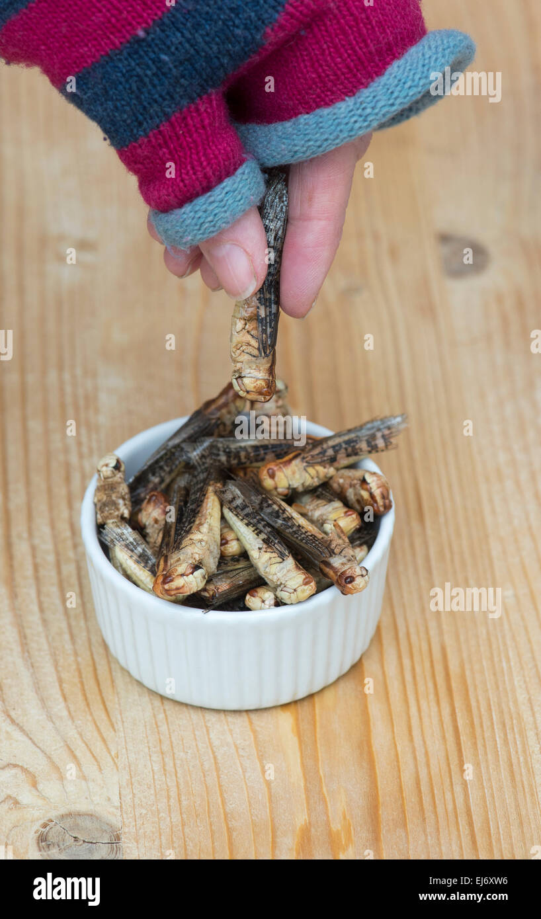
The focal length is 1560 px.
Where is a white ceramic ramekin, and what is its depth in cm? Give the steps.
Pixel: (230, 636)
Edges: (92, 592), (360, 652)
Size in the image = sqrt((360 - 92)^2 + (652 - 592)^2) = 275 px
Physical size ≈ 7.7 cm
Distance from the camera = focal length * physical size / size in the image = 1560 * 7.7 / 275 = 43.7 cm
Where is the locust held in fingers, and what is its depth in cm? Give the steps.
Pixel: (261, 305)
Edges: (249, 399), (280, 171)
Size in the image = sqrt((280 - 249)^2 + (399 - 171)^2) = 230 px
Physical size ≈ 6.2 cm
Distance from the camera = focal length * physical size / size in the image = 1560 * 6.2 / 230 = 42.1 cm
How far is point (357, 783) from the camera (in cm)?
42.9
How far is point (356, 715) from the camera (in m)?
0.448
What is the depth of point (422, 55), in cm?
38.4
